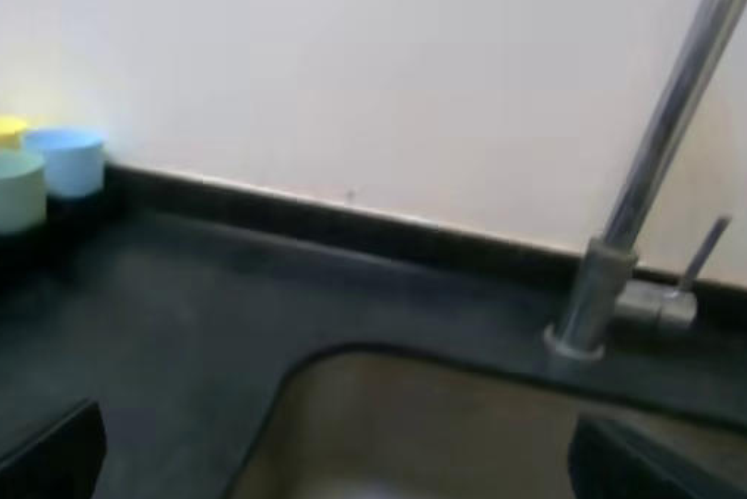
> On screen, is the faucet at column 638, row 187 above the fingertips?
yes
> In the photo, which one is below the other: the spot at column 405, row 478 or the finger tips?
the spot at column 405, row 478
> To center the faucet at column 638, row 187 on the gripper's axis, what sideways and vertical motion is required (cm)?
20.3 to the right, then 3.7 down
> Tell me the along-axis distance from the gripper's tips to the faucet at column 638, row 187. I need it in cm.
25.2
